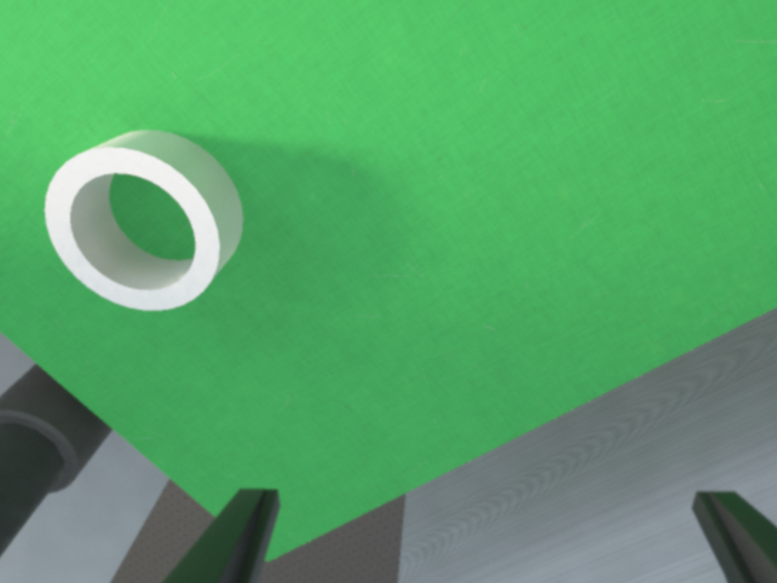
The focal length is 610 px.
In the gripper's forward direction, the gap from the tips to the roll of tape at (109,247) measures twenty-nine centimetres.
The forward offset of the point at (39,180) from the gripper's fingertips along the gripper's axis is thirty-two centimetres.
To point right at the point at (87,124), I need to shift twenty-three centimetres to the left and zero centimetres up.
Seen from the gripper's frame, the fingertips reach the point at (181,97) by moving seventeen centimetres to the left, two centimetres up and thirty-two centimetres forward.
